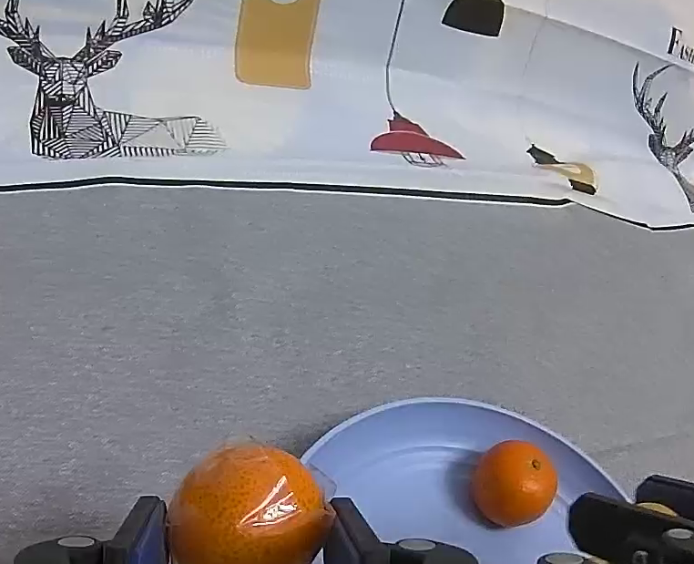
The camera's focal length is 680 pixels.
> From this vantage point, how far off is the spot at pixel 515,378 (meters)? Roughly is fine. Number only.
0.38
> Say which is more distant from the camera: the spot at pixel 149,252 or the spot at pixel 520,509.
spot at pixel 149,252
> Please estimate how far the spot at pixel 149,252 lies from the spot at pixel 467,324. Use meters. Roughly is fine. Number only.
0.19
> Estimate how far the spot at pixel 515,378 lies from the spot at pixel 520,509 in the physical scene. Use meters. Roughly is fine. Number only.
0.10
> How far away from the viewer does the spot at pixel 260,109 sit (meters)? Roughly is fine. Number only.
0.49
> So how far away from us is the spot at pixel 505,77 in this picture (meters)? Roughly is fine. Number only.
0.60
